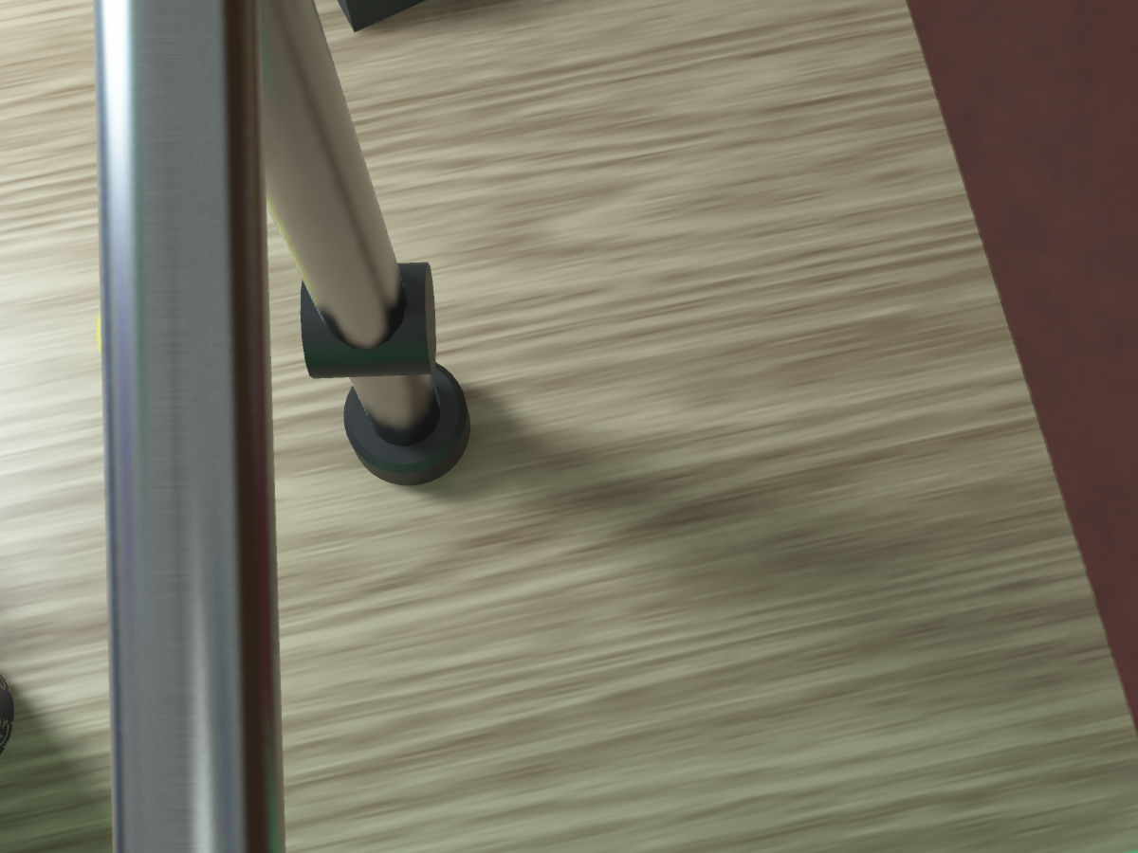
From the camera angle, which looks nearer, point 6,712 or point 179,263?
point 179,263

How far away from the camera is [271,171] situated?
0.542 metres

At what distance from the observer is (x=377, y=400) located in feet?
2.629

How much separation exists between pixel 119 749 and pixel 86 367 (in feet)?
1.976

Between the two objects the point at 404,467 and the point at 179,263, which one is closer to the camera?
the point at 179,263

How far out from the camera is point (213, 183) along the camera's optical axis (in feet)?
1.219

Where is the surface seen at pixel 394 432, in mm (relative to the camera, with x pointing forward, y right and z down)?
(854, -94, 3)

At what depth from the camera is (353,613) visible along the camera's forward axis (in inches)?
34.87

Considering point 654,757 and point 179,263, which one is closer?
point 179,263

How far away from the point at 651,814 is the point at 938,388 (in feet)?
0.969

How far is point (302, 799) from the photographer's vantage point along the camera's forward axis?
0.856 metres

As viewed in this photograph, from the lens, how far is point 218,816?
1.186 feet

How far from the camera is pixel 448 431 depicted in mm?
880

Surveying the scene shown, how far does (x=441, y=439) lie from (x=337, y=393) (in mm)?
83

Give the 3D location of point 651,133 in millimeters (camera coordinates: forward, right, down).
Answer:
(971, 51, -180)

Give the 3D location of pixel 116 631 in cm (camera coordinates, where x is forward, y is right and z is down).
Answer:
(36.9, -10.6, 4.8)

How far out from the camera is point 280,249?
951mm

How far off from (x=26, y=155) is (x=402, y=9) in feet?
0.818

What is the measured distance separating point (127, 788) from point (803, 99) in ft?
2.359

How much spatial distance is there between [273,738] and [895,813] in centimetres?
55.1

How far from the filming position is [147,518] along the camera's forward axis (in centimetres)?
36.4
